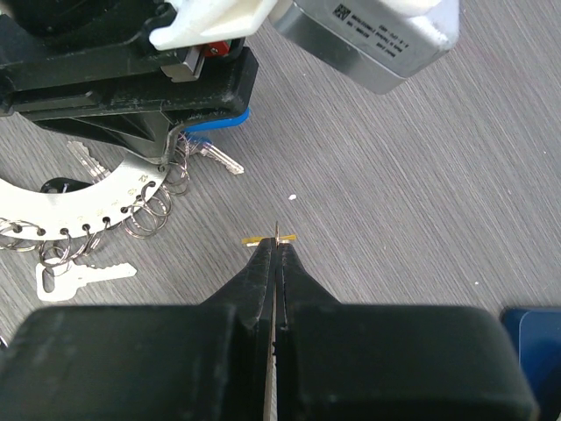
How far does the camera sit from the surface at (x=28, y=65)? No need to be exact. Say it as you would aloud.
Ten centimetres.

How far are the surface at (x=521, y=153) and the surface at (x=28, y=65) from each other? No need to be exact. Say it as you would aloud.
Thirty-seven centimetres.

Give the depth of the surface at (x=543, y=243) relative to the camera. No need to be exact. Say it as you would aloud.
Thirty-one centimetres.

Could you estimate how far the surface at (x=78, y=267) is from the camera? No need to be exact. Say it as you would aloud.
Twenty centimetres.

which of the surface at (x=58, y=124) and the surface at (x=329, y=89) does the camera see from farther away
The surface at (x=329, y=89).

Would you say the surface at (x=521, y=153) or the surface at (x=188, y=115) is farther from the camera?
The surface at (x=521, y=153).

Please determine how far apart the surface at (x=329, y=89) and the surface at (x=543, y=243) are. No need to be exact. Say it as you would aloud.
Twenty-four centimetres.

